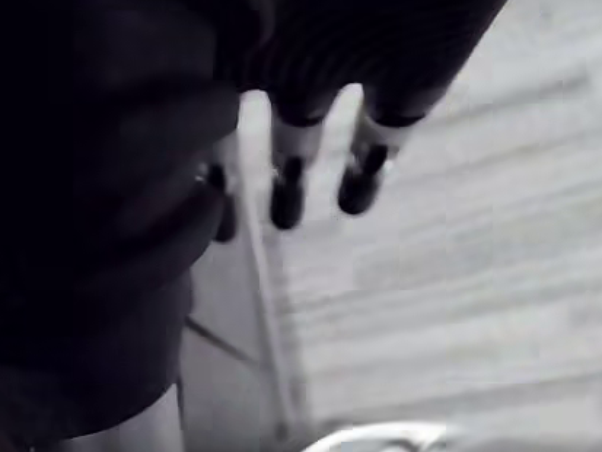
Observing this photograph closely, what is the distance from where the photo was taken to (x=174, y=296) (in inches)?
2.60

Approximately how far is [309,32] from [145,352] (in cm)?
6.3

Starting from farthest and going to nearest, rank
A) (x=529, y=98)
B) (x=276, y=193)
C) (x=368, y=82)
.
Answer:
(x=529, y=98), (x=276, y=193), (x=368, y=82)

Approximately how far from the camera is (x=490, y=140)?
66.4 centimetres

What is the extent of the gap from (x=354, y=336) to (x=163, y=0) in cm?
57.5

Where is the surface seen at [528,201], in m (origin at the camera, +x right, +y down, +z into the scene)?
(0.294, -0.028, 0.628)

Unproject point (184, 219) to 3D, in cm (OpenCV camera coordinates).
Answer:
(-1.7, -0.1, 6.3)

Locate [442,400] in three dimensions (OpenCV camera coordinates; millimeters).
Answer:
(175, 217, 550)

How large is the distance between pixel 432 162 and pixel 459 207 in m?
0.076

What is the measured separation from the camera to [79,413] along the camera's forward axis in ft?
0.206

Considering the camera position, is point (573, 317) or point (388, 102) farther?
point (573, 317)

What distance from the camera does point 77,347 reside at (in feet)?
0.189

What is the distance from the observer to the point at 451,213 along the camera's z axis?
2.082 ft

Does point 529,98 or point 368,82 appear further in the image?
point 529,98

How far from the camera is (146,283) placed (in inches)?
2.34

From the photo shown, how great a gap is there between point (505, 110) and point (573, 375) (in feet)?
1.190

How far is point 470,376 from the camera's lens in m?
0.557

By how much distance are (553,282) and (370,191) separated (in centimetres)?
50.4

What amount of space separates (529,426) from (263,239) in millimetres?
413

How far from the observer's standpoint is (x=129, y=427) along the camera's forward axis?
68 millimetres

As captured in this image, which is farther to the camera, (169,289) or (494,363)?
(494,363)

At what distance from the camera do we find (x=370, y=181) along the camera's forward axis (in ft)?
0.560

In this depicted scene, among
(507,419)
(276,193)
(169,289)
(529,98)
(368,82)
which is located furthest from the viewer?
(529,98)
